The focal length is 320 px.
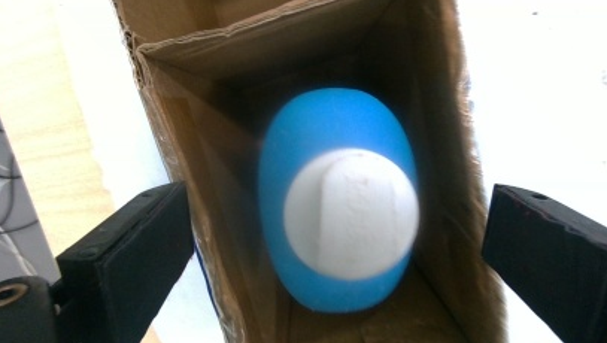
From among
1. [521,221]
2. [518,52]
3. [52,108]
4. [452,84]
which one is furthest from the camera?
[52,108]

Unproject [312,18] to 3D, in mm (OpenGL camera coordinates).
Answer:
(3, 53, -112)

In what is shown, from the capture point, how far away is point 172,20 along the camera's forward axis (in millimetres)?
140

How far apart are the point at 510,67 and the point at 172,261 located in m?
0.282

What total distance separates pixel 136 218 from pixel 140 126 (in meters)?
0.224

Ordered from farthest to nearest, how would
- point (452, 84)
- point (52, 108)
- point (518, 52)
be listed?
1. point (52, 108)
2. point (518, 52)
3. point (452, 84)

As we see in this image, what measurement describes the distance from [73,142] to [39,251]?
1011 mm

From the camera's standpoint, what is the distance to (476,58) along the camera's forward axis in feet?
0.835

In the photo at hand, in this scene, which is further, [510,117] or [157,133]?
[510,117]

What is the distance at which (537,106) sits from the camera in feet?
0.847

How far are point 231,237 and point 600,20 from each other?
31.7cm

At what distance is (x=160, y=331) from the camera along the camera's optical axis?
0.294 m

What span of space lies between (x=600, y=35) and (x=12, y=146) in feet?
1.645

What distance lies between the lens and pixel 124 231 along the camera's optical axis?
0.221 feet

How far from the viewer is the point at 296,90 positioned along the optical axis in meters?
0.259

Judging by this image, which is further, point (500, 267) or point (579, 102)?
point (579, 102)

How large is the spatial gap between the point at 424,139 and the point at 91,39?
27.2 cm

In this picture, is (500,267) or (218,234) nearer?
(500,267)

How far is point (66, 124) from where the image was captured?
28.2 cm

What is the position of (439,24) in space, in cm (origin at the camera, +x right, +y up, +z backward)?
(4.4, 4.7, -10.4)

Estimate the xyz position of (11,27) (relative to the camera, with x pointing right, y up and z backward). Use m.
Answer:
(-0.245, 0.121, -0.273)

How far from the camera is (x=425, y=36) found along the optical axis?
0.115 m

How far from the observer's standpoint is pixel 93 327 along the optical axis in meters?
0.060
